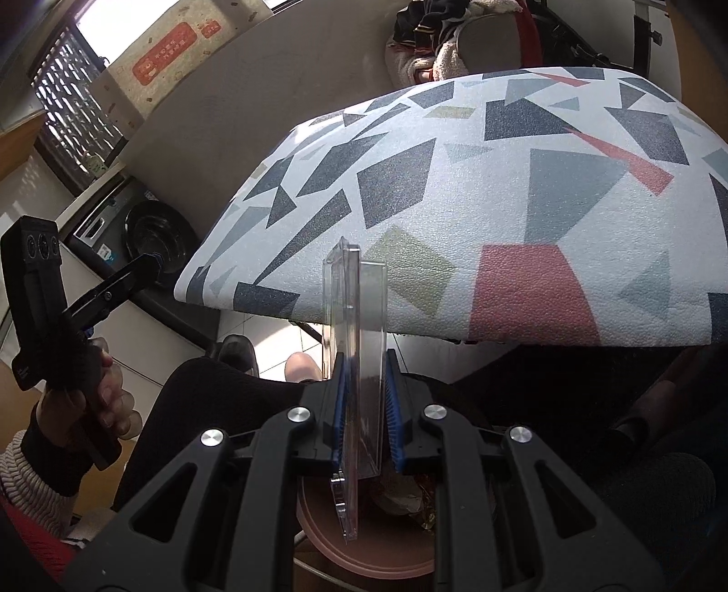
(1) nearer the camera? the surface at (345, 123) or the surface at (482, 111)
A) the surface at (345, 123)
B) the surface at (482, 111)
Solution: B)
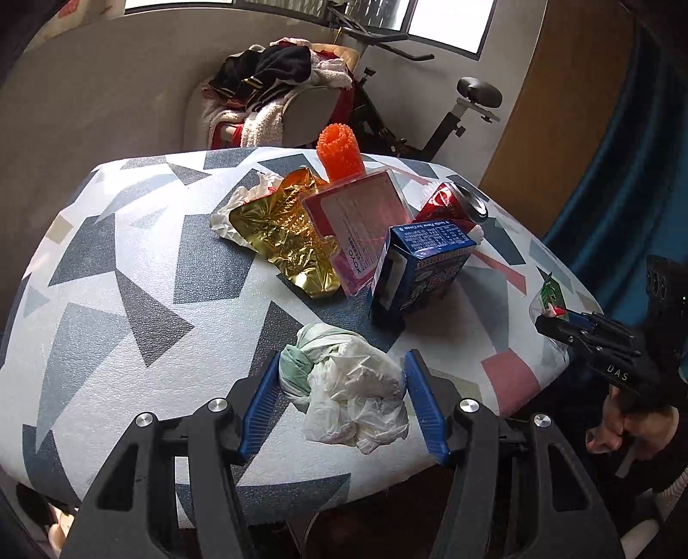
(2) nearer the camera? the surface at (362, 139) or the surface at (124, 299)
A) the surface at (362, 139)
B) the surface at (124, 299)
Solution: B)
